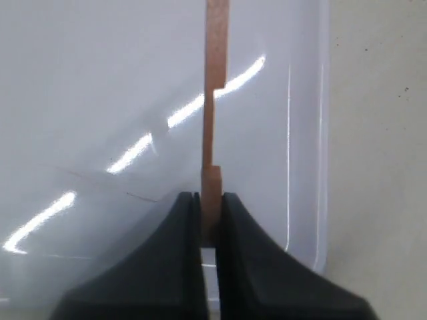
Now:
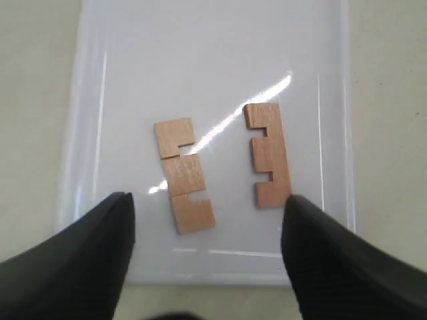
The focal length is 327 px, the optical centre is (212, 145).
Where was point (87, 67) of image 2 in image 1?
out of view
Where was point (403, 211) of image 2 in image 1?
[385, 209]
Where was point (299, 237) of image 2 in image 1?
on the gripper
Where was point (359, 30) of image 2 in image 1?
out of view
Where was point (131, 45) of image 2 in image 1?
out of view
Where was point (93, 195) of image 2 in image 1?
out of view
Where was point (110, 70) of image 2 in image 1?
out of view
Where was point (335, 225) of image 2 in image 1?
on the gripper
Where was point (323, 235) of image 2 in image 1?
on the gripper
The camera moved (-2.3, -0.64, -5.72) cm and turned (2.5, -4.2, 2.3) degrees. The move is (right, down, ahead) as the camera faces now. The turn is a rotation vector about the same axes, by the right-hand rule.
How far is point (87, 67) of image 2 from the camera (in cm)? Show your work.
Match in image 1: out of view, so can't triangulate
Depth by eye ~ 21.8 cm
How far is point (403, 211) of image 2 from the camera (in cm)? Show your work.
Match in image 1: (385, 209)
Lens distortion: small
Corrected for the turn = (385, 209) rotated by (-2.5, 4.2, -2.3) degrees = (422, 219)
Shift in x = 422 - 403 = 19 px
Pixels from centre = 422 - 212 = 210 px
Depth = (focal length * move right - pixels from centre * move ahead) / shift = (327 * (-2.3) - 210 * (-5.72)) / 19 = (-752.1 - (-1201.2)) / 19 = 449.1 / 19 = 23.6 cm
